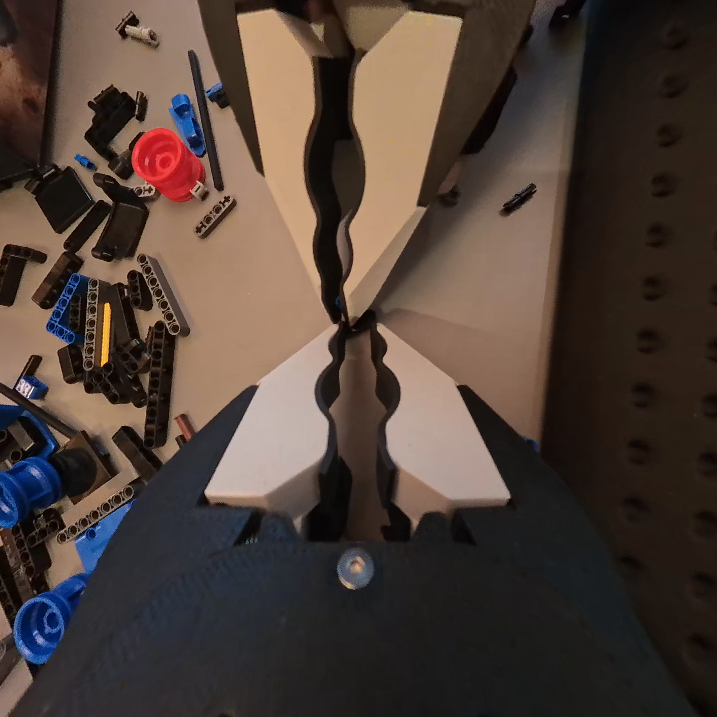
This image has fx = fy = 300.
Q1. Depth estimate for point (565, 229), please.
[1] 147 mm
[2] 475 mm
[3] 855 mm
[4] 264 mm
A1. 1

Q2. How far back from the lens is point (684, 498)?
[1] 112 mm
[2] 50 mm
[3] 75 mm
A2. 1

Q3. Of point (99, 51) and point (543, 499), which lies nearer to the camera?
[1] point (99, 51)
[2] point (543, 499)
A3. 2

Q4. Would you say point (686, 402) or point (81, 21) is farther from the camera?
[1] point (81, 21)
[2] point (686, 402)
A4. 1

